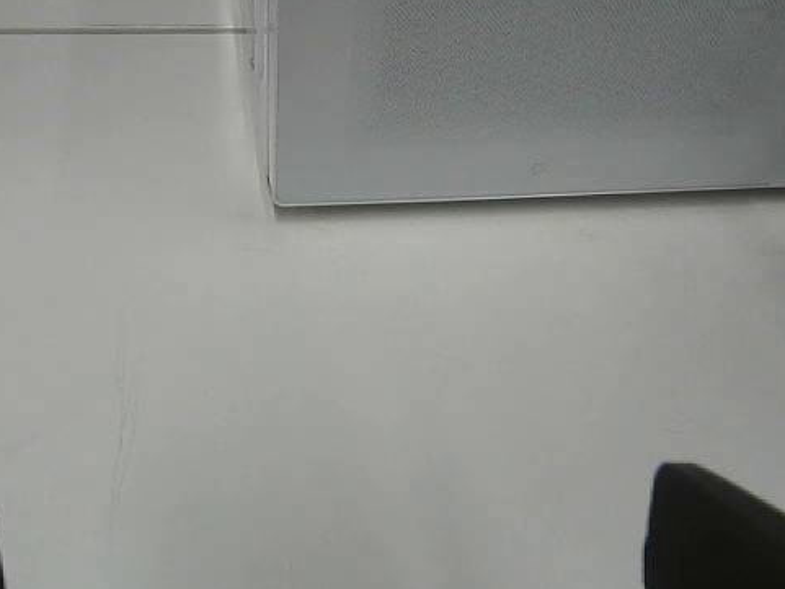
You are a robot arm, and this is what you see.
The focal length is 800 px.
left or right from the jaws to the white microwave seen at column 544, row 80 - Right.
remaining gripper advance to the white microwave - 0.39 meters.
